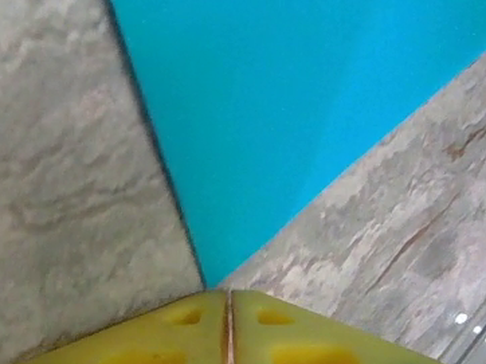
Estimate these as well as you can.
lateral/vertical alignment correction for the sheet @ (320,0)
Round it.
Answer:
1 centimetre right, 5 centimetres up
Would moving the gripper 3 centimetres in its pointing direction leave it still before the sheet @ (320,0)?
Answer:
no
